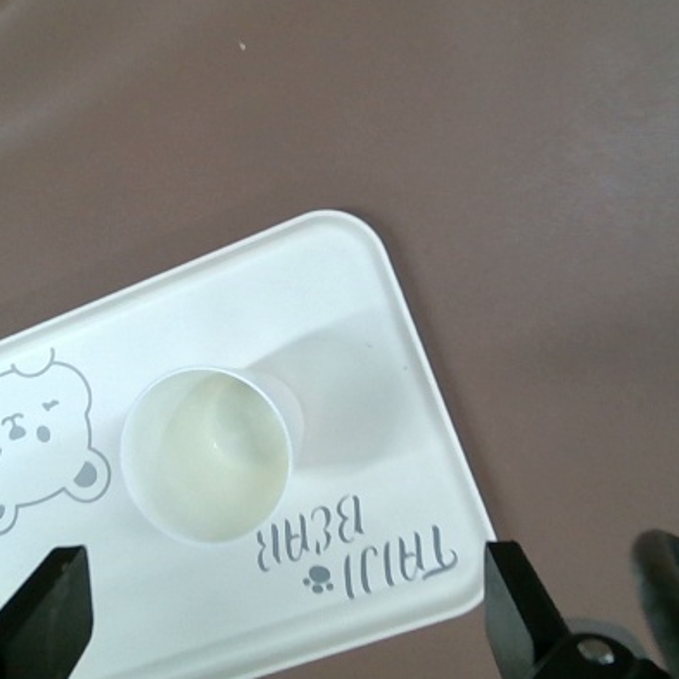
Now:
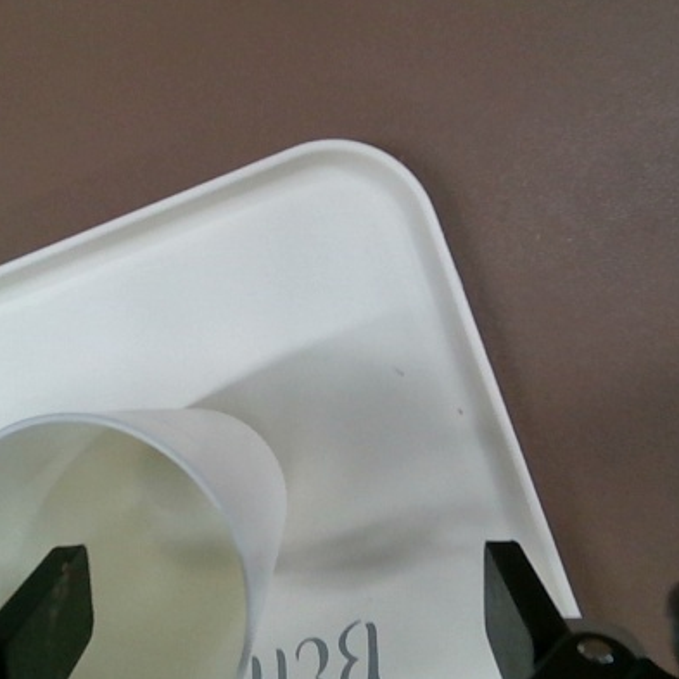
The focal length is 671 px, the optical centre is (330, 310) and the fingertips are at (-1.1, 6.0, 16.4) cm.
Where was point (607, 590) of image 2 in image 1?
[495, 476]
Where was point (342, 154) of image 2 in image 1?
[330, 218]
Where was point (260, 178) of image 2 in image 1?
[281, 234]
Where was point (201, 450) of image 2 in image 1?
[254, 395]
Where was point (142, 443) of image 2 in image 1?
[219, 393]
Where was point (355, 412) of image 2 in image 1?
[343, 370]
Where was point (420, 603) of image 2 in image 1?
[385, 483]
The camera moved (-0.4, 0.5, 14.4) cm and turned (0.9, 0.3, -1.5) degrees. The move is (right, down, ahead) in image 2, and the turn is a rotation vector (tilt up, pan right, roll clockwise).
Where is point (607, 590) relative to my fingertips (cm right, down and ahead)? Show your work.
Match in image 1: (495, 476)
Lens distortion: small
Corrected for the turn = (495, 476) rotated by (-0.9, -0.3, 1.5) degrees = (487, 491)
Disparity in x = 487 - 607 = -120 px
Pixels from centre = 487 - 330 = 157 px
Depth = (focal length * move right - pixels from centre * move ahead) / disparity = (671 * (-0.4) - 157 * 14.4) / (-120) = (-268.4 - 2260.8) / (-120) = -2529.2 / (-120) = 21.1 cm
Right of the camera = (x - centre x) * depth / focal length = (607 - 330) * 21.1 / 671 = 8.7 cm
Down from the camera = (y - centre y) * depth / focal length = (590 - 310) * 21.1 / 671 = 8.8 cm
Offset = (right, down, depth) - fingertips = (8.7, 8.8, 21.1) - (-1.1, 6.0, 16.4) = (9.8, 2.8, 4.7) cm
Between the fingers? no
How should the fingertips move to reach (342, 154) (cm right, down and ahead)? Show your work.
Match in image 1: (330, 218)
Lens distortion: small
Corrected for the turn = (330, 218) rotated by (-0.9, -0.3, 1.5) degrees = (329, 229)
Disparity in y = 229 - 154 = 75 px
Pixels from centre = 229 - 310 = -81 px
Depth = (focal length * move down - pixels from centre * move ahead) / disparity = (671 * 0.5 - (-81) * 14.4) / 75 = (335.5 - (-1166.4)) / 75 = 1501.9 / 75 = 20.0 cm
Right of the camera = (x - centre x) * depth / focal length = (342 - 330) * 20.0 / 671 = 0.4 cm
Down from the camera = (y - centre y) * depth / focal length = (154 - 310) * 20.0 / 671 = -4.6 cm
Offset = (right, down, depth) - fingertips = (0.4, -4.6, 20.0) - (-1.1, 6.0, 16.4) = (1.5, -10.6, 3.6) cm
Between the fingers? no
